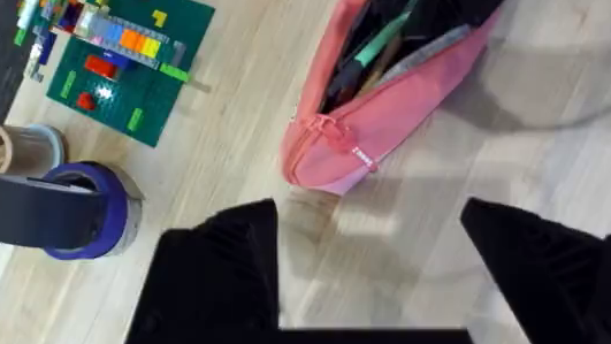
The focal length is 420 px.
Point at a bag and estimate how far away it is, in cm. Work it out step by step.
Pixel: (343, 132)
Edge pixels: (326, 32), (444, 96)
Apparent size = sqrt((444 - 326)**2 + (96 - 32)**2) = 134 px
Real size ~ 10.3 cm
Depth = focal length * real size / apparent size = 420 * 10.3 / 134 = 32.3 cm
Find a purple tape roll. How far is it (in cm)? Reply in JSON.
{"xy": [90, 173], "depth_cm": 40.6}
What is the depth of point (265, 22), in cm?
42.5
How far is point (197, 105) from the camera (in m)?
0.438
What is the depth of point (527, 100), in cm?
35.4
